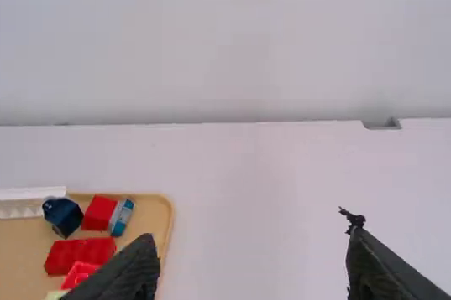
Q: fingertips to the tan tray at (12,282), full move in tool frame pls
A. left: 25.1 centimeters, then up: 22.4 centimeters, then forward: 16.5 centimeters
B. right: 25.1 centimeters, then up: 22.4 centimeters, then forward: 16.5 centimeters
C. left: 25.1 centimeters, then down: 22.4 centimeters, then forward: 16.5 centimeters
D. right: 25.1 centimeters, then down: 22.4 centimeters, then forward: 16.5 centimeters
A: C
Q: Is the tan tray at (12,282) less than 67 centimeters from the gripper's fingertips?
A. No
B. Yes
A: B
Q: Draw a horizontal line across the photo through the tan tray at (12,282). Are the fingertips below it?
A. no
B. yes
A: A
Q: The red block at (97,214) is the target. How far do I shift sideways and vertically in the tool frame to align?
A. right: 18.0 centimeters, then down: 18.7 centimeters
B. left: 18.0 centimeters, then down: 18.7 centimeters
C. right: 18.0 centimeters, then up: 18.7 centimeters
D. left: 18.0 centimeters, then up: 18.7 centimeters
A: B
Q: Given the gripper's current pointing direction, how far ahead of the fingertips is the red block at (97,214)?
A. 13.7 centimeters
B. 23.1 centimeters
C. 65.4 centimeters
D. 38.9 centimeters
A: B
